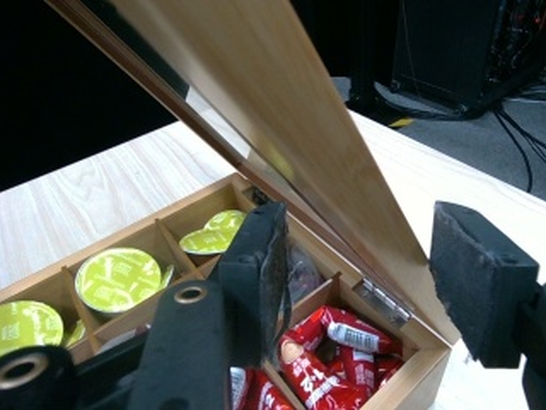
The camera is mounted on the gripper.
Input: Would the hinge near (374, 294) get closer to the centre if the camera's view shifted right?
Output: yes
Input: If someone blew on the hinge from the side facing away from the middle of the photo, which way would it drift in the image, right or left?
Output: left
